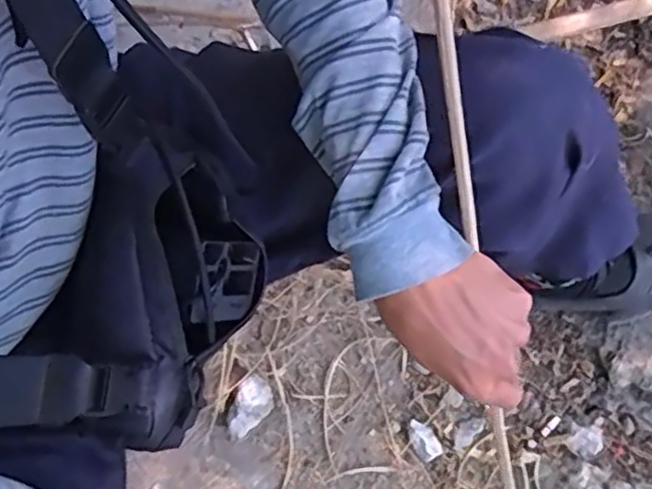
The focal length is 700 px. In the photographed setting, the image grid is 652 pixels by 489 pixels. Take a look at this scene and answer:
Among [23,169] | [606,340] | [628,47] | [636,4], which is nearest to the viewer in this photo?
[23,169]

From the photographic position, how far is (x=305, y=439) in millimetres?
921

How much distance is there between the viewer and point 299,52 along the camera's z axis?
0.443 meters

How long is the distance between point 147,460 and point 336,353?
28.6 centimetres

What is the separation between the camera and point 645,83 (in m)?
1.075

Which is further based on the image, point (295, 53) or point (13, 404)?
point (295, 53)

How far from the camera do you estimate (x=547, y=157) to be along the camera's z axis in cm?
47.3

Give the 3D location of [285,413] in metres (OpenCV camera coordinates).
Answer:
(-0.053, 0.225, 0.930)

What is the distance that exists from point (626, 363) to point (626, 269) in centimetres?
12.6

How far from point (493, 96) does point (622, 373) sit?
1.874 feet

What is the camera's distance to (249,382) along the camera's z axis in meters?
0.908

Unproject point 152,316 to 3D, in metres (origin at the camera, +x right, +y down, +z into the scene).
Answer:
(-0.118, 0.049, 0.475)

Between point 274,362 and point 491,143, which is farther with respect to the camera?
point 274,362

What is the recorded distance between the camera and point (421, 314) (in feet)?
1.375

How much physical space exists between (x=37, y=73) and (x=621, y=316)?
2.497ft

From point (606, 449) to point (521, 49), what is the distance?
0.626m

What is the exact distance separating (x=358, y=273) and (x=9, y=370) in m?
0.197

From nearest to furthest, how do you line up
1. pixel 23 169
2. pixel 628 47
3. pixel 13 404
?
pixel 13 404
pixel 23 169
pixel 628 47

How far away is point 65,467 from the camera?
589 mm

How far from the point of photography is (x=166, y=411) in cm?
48.9

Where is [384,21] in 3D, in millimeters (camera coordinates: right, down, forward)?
(36, -138, 430)

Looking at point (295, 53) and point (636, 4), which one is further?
point (636, 4)

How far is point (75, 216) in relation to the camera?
1.623ft
